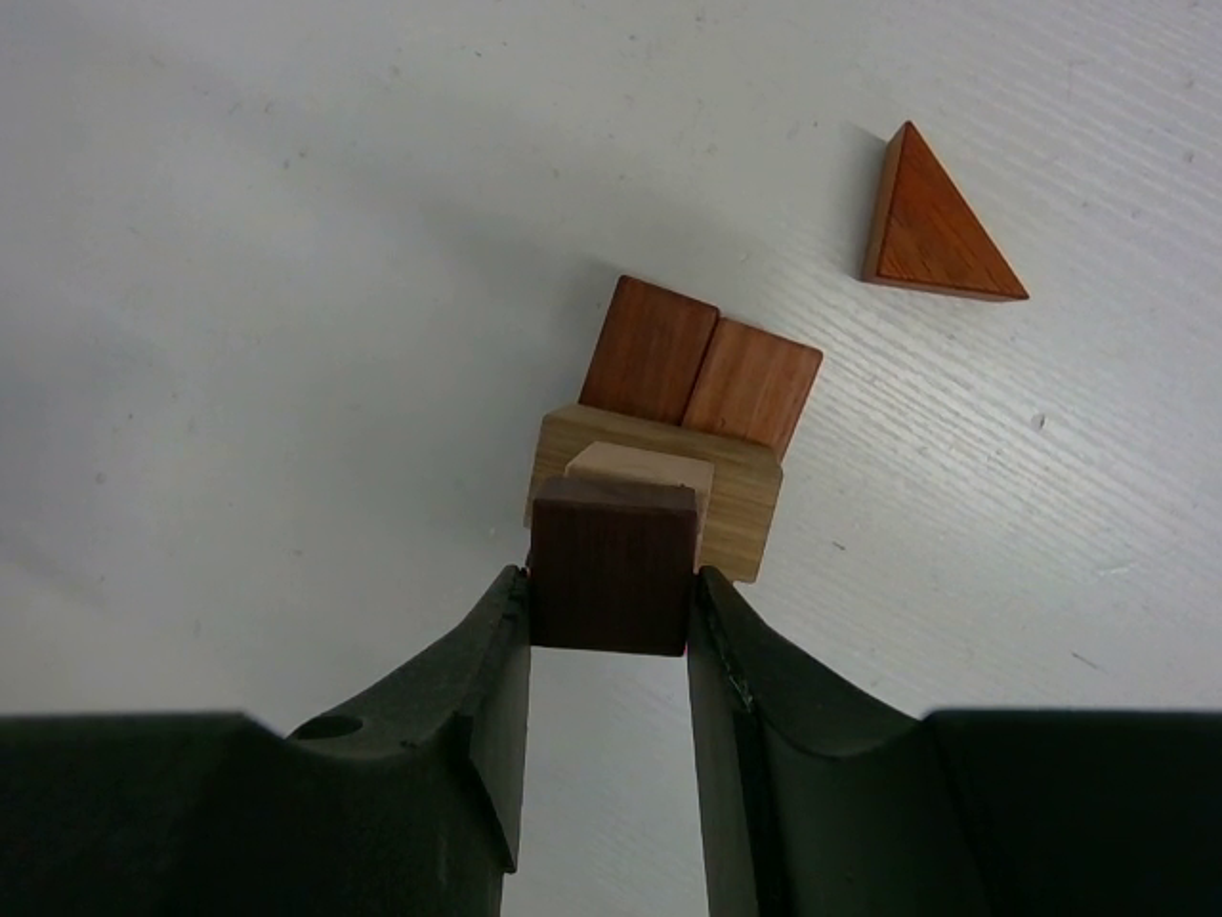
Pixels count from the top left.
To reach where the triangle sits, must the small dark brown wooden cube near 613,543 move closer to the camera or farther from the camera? Farther
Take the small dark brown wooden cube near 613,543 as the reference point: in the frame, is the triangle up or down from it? Up
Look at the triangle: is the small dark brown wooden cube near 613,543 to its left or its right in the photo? Left
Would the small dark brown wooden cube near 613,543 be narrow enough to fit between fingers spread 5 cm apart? Yes
